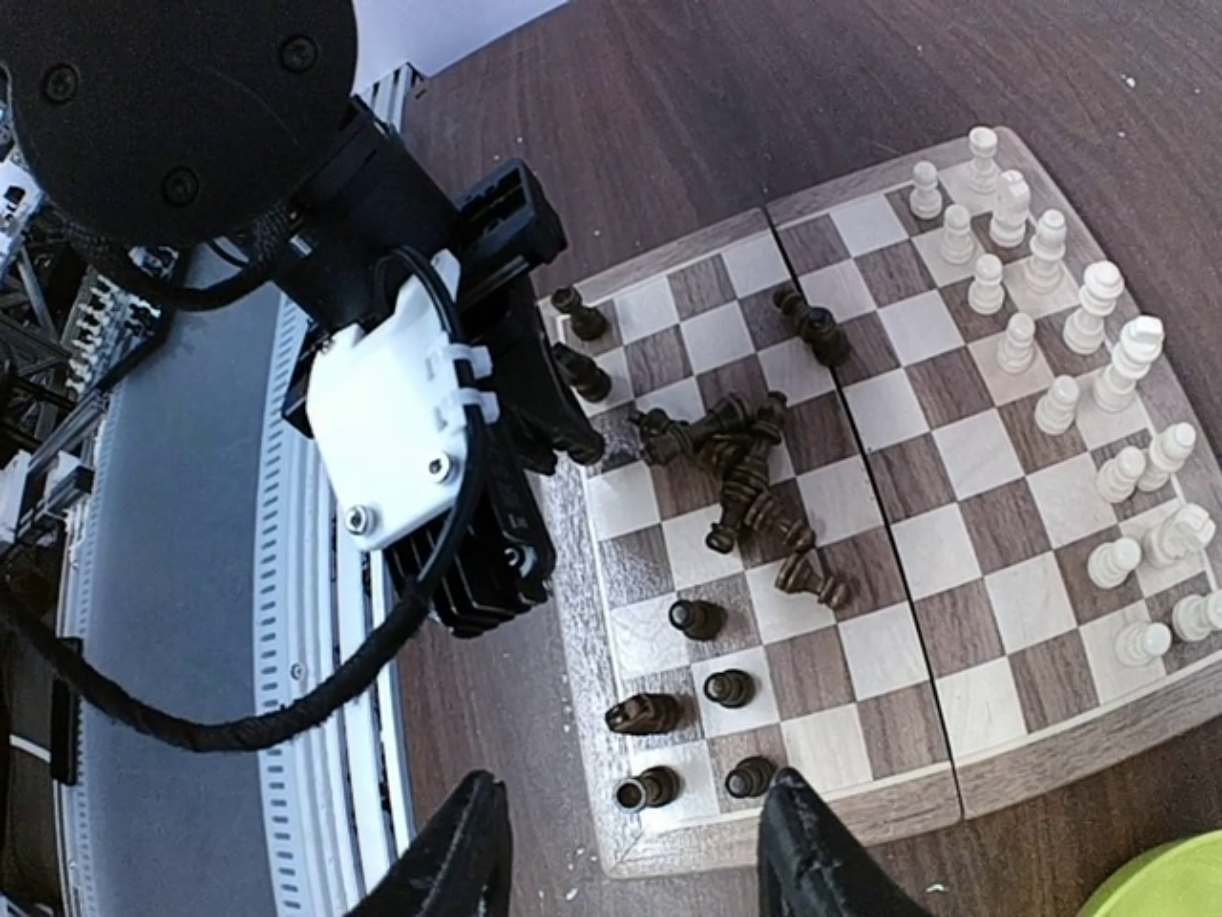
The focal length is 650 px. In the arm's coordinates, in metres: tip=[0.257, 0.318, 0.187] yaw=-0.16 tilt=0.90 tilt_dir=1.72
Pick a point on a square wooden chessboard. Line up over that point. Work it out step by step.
Square wooden chessboard: pixel (965, 688)
Spot straight below the gripper: (789, 752)
Error right in the picture ≈ 0.070 m
Error up in the picture ≈ 0.016 m
Picture right, in the arm's axes = (cos(yaw), sin(yaw)) = (cos(-0.16), sin(-0.16)) = (0.987, -0.159)
Picture up, in the arm's axes = (-sin(yaw), cos(yaw)) = (0.159, 0.987)
Move = error right × picture right + error up × picture up = 0.070 × (0.987, -0.159) + 0.016 × (0.159, 0.987) = (0.072, 0.005) m
New position = tip + move = (0.257, 0.318) + (0.072, 0.005) = (0.329, 0.323) m
Length of the move = √(0.072² + 0.005²) = 0.072 m
Lined up before moving (within 0.02 m)? 0.072 ≥ 0.02, so no
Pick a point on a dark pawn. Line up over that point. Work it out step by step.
Dark pawn: pixel (587, 323)
Spot straight below the gripper: (789, 752)
Error right in the picture ≈ -0.072 m
Error up in the picture ≈ 0.200 m
Picture right, in the arm's axes = (cos(yaw), sin(yaw)) = (cos(-0.16), sin(-0.16)) = (0.987, -0.159)
Picture up, in the arm's axes = (-sin(yaw), cos(yaw)) = (0.159, 0.987)
Move = error right × picture right + error up × picture up = -0.072 × (0.987, -0.159) + 0.200 × (0.159, 0.987) = (-0.039, 0.209) m
New position = tip + move = (0.257, 0.318) + (-0.039, 0.209) = (0.218, 0.527) m
Length of the move = √((-0.039)² + 0.209²) = 0.213 m
Lined up before moving (within 0.02 m)? 0.213 ≥ 0.02, so no
